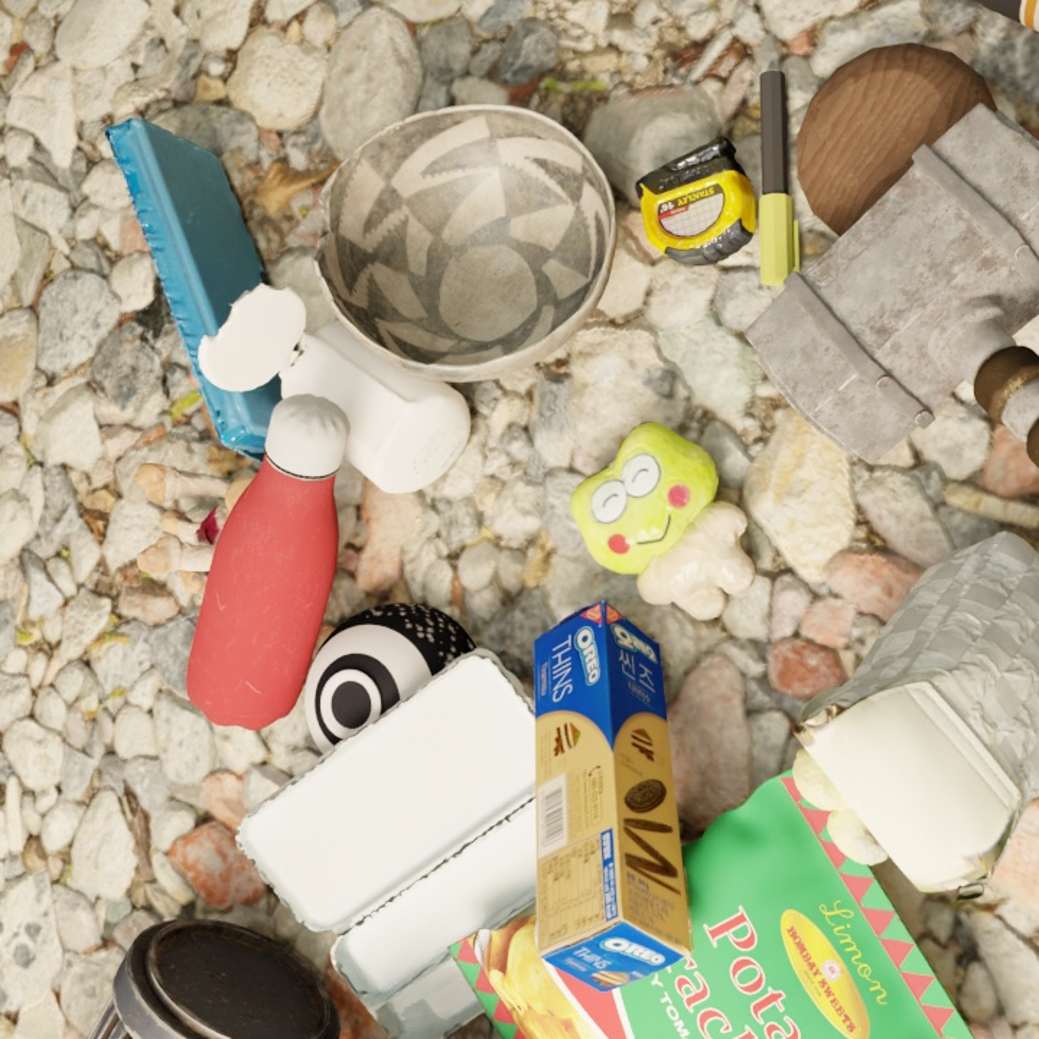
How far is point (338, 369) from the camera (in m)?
0.754
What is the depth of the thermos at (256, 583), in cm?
80.1
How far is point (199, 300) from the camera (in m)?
0.842
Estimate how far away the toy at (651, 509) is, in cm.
77.2
